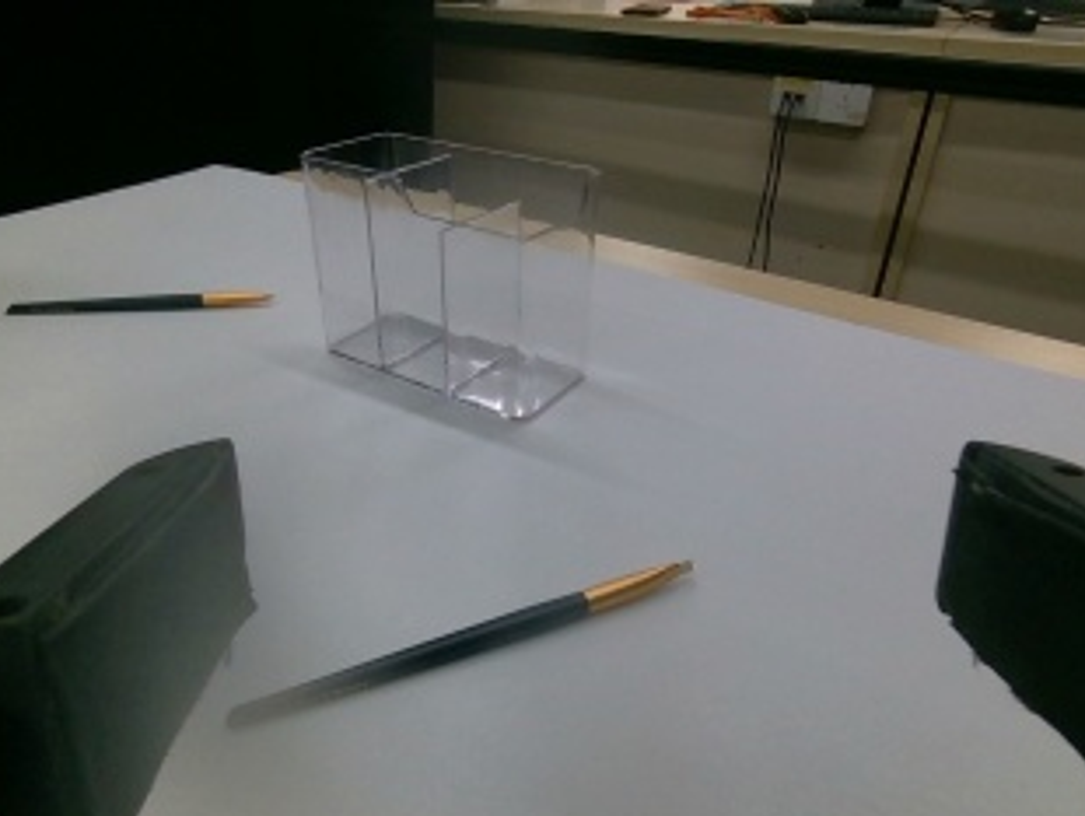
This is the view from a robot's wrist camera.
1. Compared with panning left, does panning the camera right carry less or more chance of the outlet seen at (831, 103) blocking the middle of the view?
More.
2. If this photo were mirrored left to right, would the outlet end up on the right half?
No.
